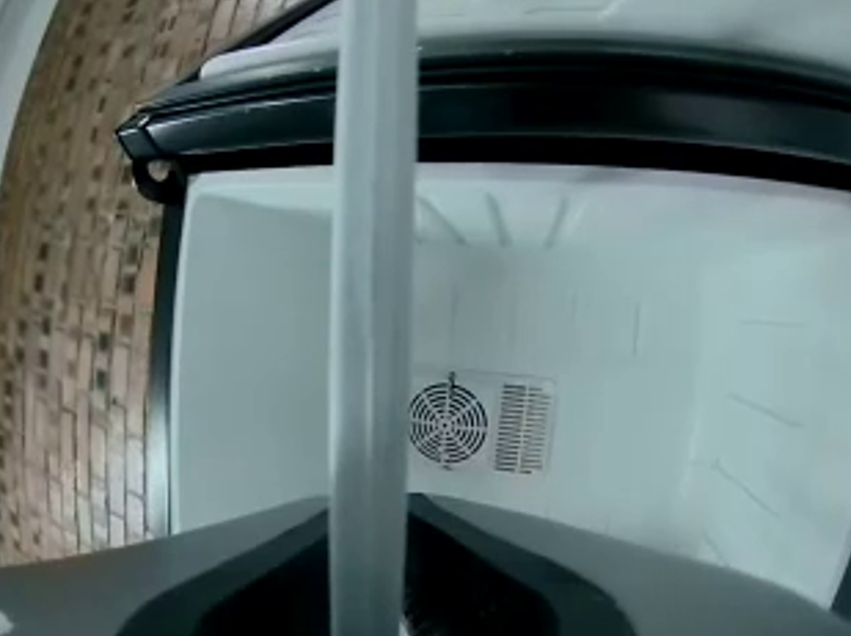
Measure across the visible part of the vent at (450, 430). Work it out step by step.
Real size ≈ 8.5 cm
Edge pixels: (429, 387), (466, 461)
Size in pixels = √((466 − 429)² + (461 − 387)²) = 83 px
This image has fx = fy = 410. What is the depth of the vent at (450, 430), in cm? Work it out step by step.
Depth = focal length × real size ÷ size in pixels = 410 × 8.5 ÷ 83 = 42.0 cm
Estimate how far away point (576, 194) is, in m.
0.189
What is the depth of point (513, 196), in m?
0.208
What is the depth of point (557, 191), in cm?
19.0
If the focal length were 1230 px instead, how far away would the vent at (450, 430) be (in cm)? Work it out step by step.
Depth = focal length × real size ÷ size in pixels = 1230 × 8.5 ÷ 83 = 126.0 cm
